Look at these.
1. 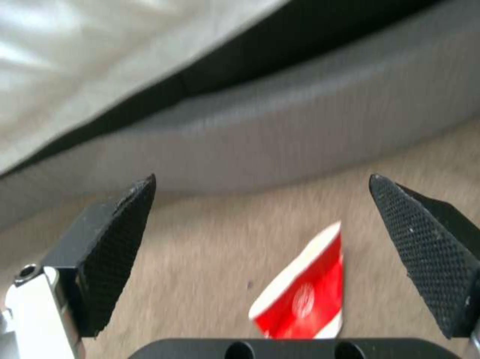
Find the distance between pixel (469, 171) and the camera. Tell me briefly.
Around 37.4 centimeters.
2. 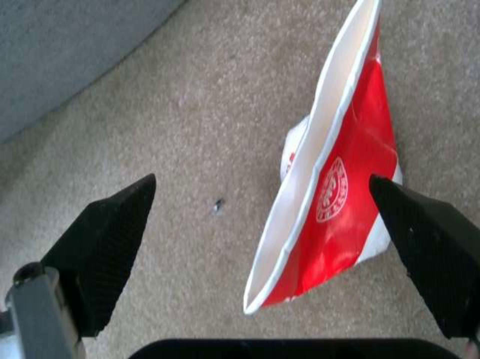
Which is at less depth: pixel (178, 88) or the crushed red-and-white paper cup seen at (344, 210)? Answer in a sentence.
I'd say the crushed red-and-white paper cup seen at (344, 210).
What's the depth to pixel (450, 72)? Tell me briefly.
Around 18.2 centimeters.
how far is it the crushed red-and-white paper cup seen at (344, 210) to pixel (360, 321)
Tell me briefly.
Close to 8.8 centimeters.
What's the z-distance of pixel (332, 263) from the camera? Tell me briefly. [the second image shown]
Roughly 18.3 centimeters.
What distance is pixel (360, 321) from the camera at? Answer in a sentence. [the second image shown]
It's about 21.4 centimeters away.
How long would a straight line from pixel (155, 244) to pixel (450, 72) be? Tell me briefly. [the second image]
Estimated: 28.9 centimeters.
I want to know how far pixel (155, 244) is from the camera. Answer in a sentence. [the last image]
Its depth is about 26.6 centimeters.
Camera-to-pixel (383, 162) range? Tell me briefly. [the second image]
Roughly 17.9 centimeters from the viewpoint.
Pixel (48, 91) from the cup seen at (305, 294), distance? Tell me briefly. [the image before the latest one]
Looks like 41.4 centimeters.
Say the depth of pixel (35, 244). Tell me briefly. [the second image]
Maybe 31.9 centimeters.
